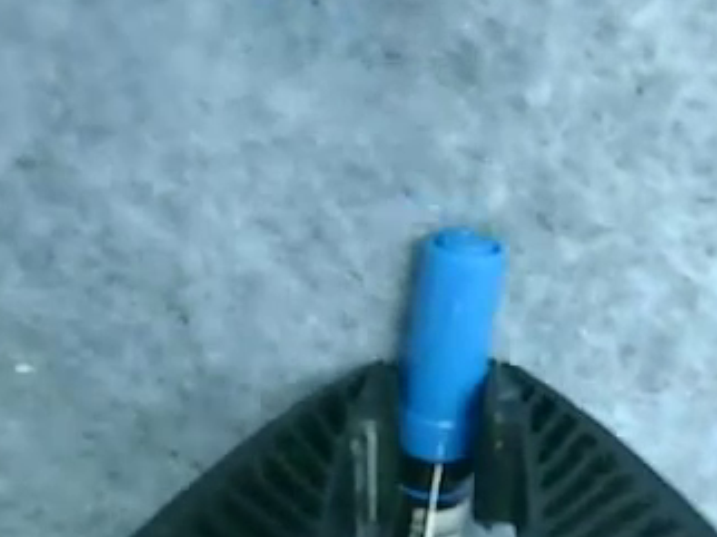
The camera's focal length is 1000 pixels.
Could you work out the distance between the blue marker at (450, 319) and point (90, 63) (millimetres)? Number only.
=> 47
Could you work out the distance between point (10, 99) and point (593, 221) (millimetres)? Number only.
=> 64
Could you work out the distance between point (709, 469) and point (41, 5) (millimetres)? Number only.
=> 92
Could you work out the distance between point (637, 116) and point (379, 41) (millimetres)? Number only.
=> 28
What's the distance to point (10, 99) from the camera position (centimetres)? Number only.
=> 11.3
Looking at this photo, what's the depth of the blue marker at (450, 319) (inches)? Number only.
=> 4.3
